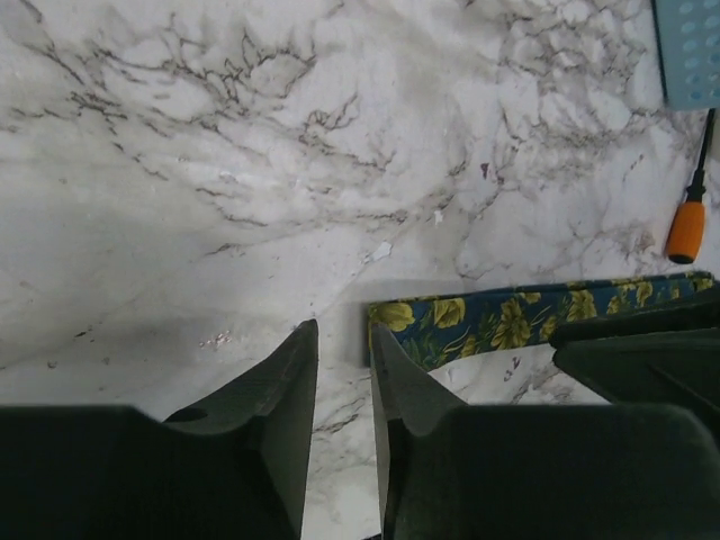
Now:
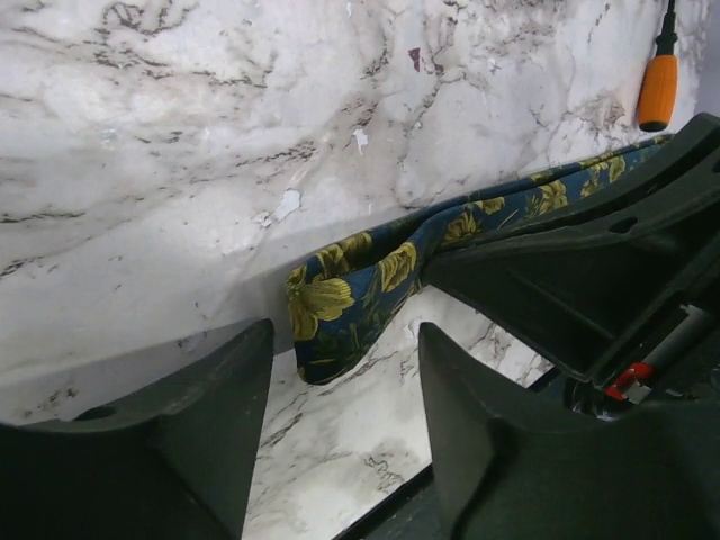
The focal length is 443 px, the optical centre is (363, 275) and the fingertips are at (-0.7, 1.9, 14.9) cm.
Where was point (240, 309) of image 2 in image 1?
[336, 316]
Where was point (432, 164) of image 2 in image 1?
[486, 248]
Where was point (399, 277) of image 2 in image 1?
[449, 320]
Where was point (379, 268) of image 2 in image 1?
[433, 305]
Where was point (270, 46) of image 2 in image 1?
[393, 147]
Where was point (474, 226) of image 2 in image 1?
[520, 311]
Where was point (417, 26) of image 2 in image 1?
[489, 149]
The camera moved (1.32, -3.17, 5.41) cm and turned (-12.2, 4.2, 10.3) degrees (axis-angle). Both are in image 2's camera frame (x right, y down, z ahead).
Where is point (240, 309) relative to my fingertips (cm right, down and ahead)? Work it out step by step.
In image 1: (336, 316)
Lens distortion: small
Without the rotation = (336, 316) rotated by (12.2, -4.2, -10.3) degrees = (303, 229)
Shift in y = 229 − 309 = -80 px
Pixels from centre = 229 − 275 = -46 px
Depth = (focal length × move down − pixels from centre × move ahead) ÷ shift = (443 × (-3.17) − (-46) × 5.41) ÷ (-80) = (-1404.31 − (-248.86)) ÷ (-80) = -1155.45 ÷ (-80) = 14.4 cm
Right of the camera = (x − centre x) × depth ÷ focal length = (240 − 363) × 14.4 ÷ 443 = -4.0 cm
Down from the camera = (y − centre y) × depth ÷ focal length = (309 − 275) × 14.4 ÷ 443 = 1.1 cm
From the fingertips = (right, down, depth) − fingertips = (-4.0, 1.1, 14.4) − (-0.7, 1.9, 14.9) = (-3.3, -0.8, -0.5) cm
Would the fingertips close on that exact spot? maybe
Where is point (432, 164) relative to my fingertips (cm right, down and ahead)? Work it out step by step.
In image 1: (486, 248)
Lens distortion: small
Without the rotation = (486, 248) rotated by (12.2, -4.2, -10.3) degrees = (441, 133)
Shift in y = 133 − 164 = -31 px
Pixels from centre = 133 − 275 = -142 px
Depth = (focal length × move down − pixels from centre × move ahead) ÷ shift = (443 × (-3.17) − (-142) × 5.41) ÷ (-31) = (-1404.31 − (-768.22)) ÷ (-31) = -636.09 ÷ (-31) = 20.5 cm
Right of the camera = (x − centre x) × depth ÷ focal length = (432 − 363) × 20.5 ÷ 443 = 3.2 cm
Down from the camera = (y − centre y) × depth ÷ focal length = (164 − 275) × 20.5 ÷ 443 = -5.1 cm
From the fingertips = (right, down, depth) − fingertips = (3.2, -5.1, 20.5) − (-0.7, 1.9, 14.9) = (3.9, -7.0, 5.6) cm
Would the fingertips close on that exact spot? no
